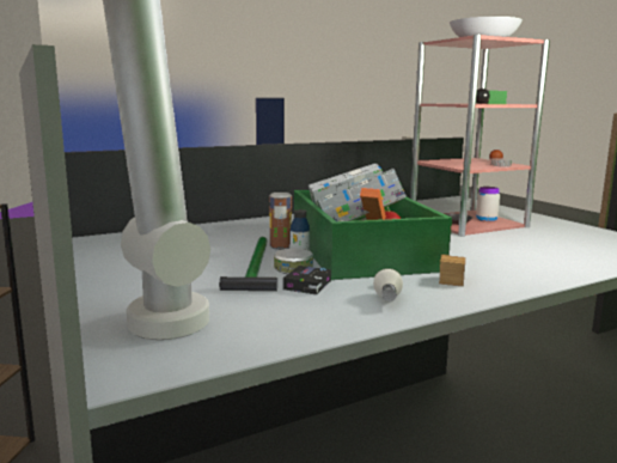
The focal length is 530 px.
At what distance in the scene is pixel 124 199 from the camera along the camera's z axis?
56.32 inches

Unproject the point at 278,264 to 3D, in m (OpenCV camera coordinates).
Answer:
(-0.065, 0.070, 1.121)

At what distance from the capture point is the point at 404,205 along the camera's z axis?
4.330 ft

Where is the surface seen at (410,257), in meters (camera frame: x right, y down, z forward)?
(0.214, 0.055, 1.112)

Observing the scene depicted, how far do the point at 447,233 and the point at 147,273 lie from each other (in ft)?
2.04

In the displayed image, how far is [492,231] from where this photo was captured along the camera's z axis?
148.7cm

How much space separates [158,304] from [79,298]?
239 millimetres

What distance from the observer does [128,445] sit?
62.96 inches

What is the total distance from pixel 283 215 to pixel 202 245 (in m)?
0.46

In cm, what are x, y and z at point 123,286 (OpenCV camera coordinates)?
(-36.1, 10.7, 103.5)

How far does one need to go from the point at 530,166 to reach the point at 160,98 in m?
1.12

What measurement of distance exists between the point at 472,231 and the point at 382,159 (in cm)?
48.0

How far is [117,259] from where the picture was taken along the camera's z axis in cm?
120.5

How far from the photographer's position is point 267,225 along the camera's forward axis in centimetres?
153.1

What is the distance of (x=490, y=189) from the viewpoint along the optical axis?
5.054 ft

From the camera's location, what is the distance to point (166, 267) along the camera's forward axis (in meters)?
0.79

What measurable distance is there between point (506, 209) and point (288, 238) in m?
0.87

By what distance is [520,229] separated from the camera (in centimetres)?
152.3
